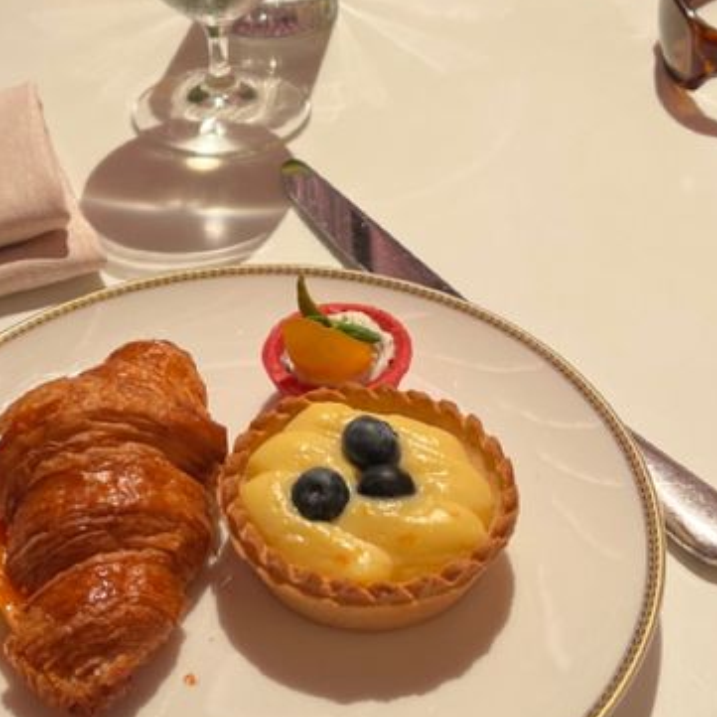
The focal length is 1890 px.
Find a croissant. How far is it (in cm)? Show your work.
Position in the image: (104, 517)
Opposite edges: (68, 708), (136, 342)
Apparent size = sqrt((136 - 68)^2 + (708 - 342)^2) = 372 px
Actual size: about 9.3 cm
Depth = focal length * actual size / apparent size = 1890 * 9.3 / 372 = 47.2 cm
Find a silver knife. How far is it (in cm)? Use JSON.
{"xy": [670, 477], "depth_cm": 50.7}
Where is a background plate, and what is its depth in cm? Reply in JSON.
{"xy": [241, 660], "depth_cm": 45.7}
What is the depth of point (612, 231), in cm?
61.7
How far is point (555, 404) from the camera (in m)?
0.512
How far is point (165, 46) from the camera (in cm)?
74.8
